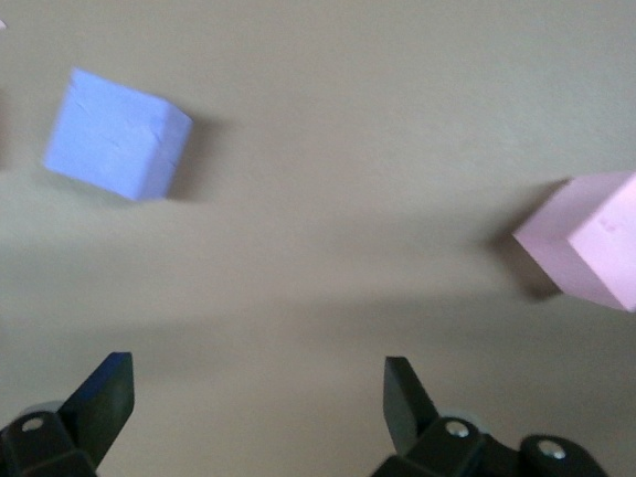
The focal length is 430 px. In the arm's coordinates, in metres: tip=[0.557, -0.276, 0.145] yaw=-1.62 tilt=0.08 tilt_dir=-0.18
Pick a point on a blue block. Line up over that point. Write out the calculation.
Blue block: pixel (119, 137)
Spot straight below the gripper: (270, 299)
Gap right in the picture ~ -0.086 m
Gap up in the picture ~ 0.110 m
Picture right, in the arm's axes = (cos(yaw), sin(yaw)) = (cos(-1.62), sin(-1.62)) = (-0.049, -0.999)
Picture up, in the arm's axes = (-sin(yaw), cos(yaw)) = (0.999, -0.049)
Move = gap right * picture right + gap up * picture up = -0.086 * (-0.049, -0.999) + 0.110 * (0.999, -0.049) = (0.114, 0.081) m
New position = tip + move = (0.557, -0.276) + (0.114, 0.081) = (0.671, -0.195) m
Length of the move = sqrt(0.114**2 + 0.081**2) = 0.140 m
Lined up before the move (within 0.02 m)? 0.140 >= 0.02, so no
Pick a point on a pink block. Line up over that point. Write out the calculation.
Pink block: pixel (581, 236)
Spot straight below the gripper: (270, 299)
Gap right in the picture ~ 0.189 m
Gap up in the picture ~ 0.045 m
Picture right, in the arm's axes = (cos(yaw), sin(yaw)) = (cos(-1.62), sin(-1.62)) = (-0.049, -0.999)
Picture up, in the arm's axes = (-sin(yaw), cos(yaw)) = (0.999, -0.049)
Move = gap right * picture right + gap up * picture up = 0.189 * (-0.049, -0.999) + 0.045 * (0.999, -0.049) = (0.036, -0.191) m
New position = tip + move = (0.557, -0.276) + (0.036, -0.191) = (0.593, -0.467) m
Length of the move = sqrt(0.036**2 + (-0.191)**2) = 0.194 m
Lined up before the move (within 0.02 m)? 0.194 >= 0.02, so no
